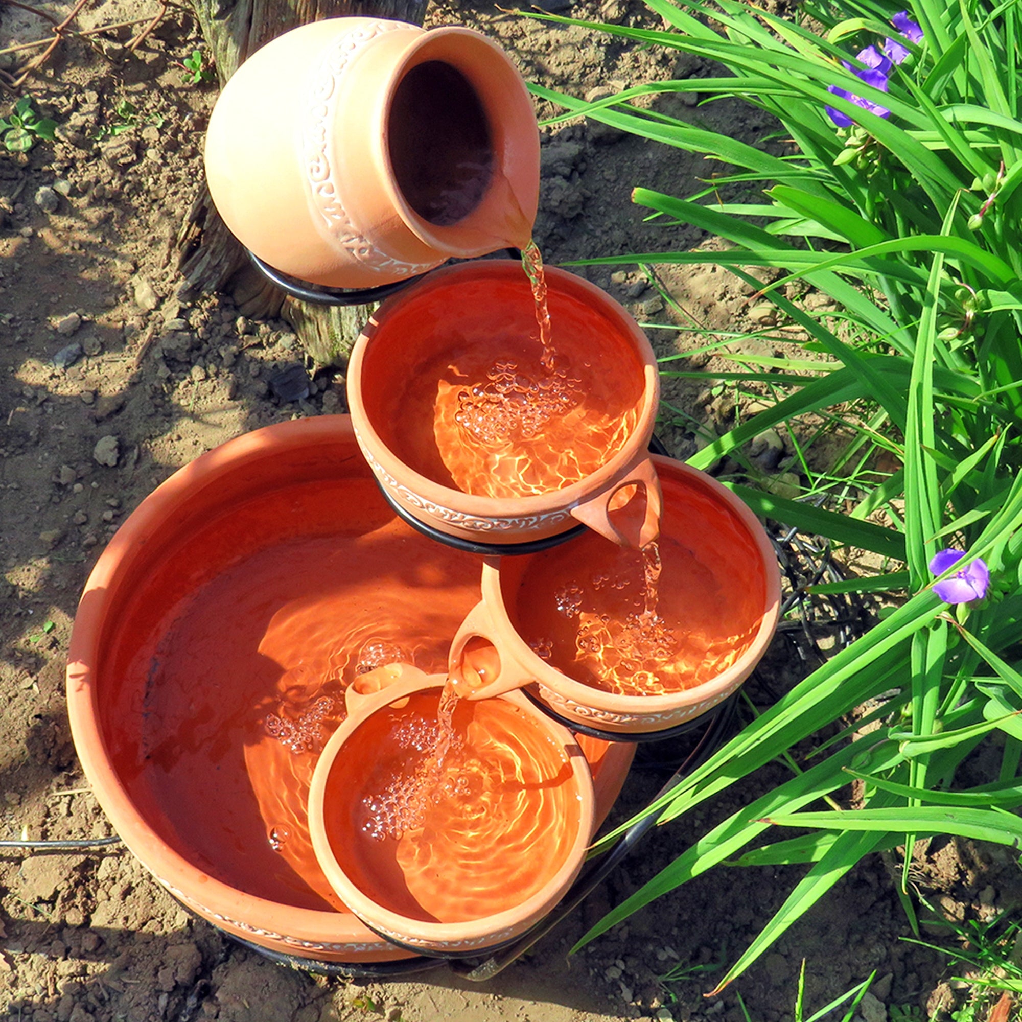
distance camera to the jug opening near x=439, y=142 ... 39.6 in
